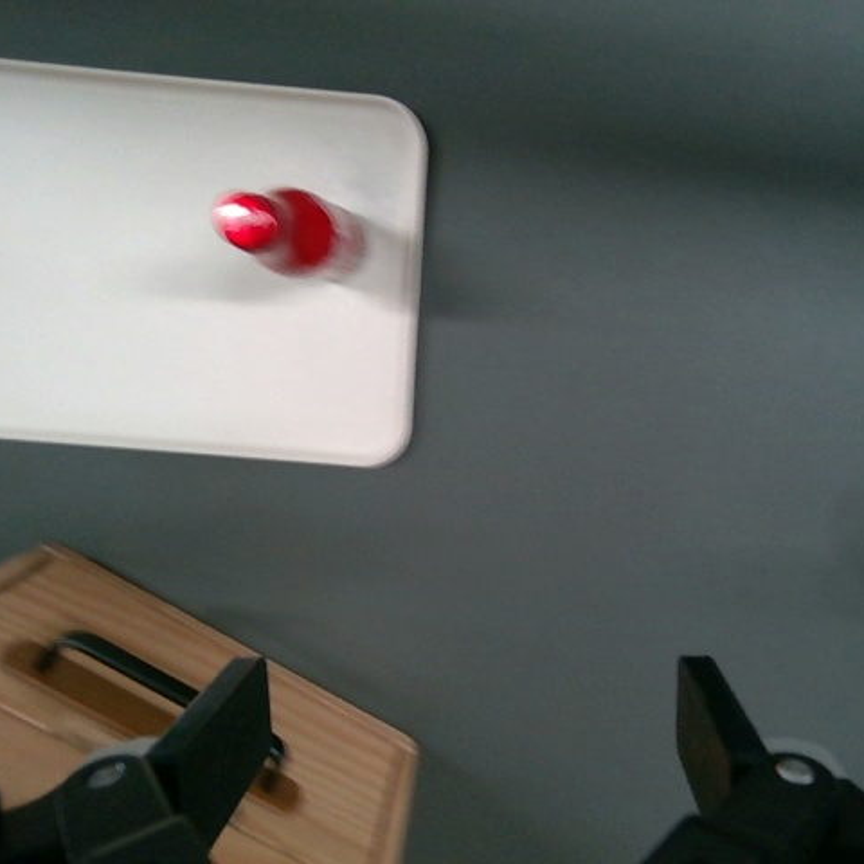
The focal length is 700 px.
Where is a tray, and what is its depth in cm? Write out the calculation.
Location: (105, 324)
Endpoints: (151, 451), (181, 79)
Span in pixels = sqrt((181 - 151)^2 + (451 - 79)^2) = 373 px
Real span: about 27.2 cm
Distance = focal length * real span / span in pixels = 700 * 27.2 / 373 = 51.0 cm
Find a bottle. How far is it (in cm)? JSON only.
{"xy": [292, 229], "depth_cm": 35.1}
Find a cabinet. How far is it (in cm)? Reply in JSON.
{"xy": [141, 719], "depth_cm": 44.3}
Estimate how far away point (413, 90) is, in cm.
49.1
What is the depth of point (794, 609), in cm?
58.2
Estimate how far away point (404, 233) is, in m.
0.508
